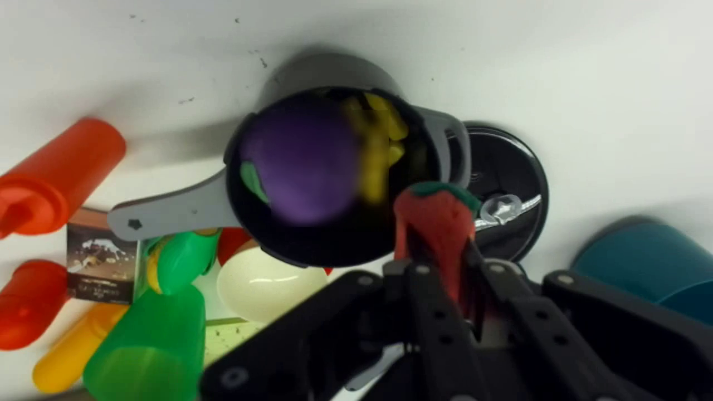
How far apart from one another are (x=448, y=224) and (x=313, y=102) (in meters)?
0.10

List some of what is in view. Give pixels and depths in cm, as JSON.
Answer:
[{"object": "eggplant", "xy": [306, 165], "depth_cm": 21.5}]

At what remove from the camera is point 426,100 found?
28.5cm

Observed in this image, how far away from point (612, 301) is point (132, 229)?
0.23 meters

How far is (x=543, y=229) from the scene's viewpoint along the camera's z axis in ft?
1.18

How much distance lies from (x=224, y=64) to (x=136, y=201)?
0.10 m

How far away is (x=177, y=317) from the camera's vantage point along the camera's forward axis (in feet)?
1.01

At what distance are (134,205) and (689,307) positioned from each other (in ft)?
1.38

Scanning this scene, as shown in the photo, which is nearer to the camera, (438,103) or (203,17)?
(203,17)

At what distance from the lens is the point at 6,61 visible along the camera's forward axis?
24.6cm

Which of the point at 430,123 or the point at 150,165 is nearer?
the point at 430,123

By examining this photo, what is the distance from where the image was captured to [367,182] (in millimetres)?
283

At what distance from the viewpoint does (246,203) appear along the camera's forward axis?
228 mm

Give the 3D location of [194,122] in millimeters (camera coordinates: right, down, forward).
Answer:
(-111, -54, 277)

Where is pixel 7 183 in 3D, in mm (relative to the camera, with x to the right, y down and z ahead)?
(-166, -8, 193)

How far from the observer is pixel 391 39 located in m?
0.26

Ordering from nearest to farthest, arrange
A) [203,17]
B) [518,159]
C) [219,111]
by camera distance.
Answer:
[203,17]
[219,111]
[518,159]

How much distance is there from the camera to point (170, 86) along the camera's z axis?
0.26 m
